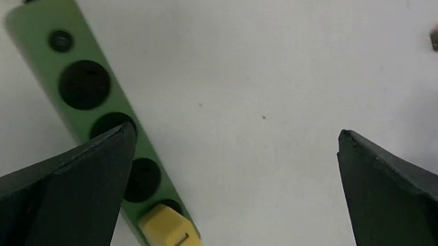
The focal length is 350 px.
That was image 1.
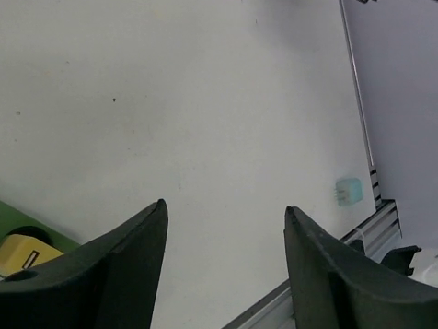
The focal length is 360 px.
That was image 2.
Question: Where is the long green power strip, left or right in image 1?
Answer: Left

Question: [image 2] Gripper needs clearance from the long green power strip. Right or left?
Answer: Right

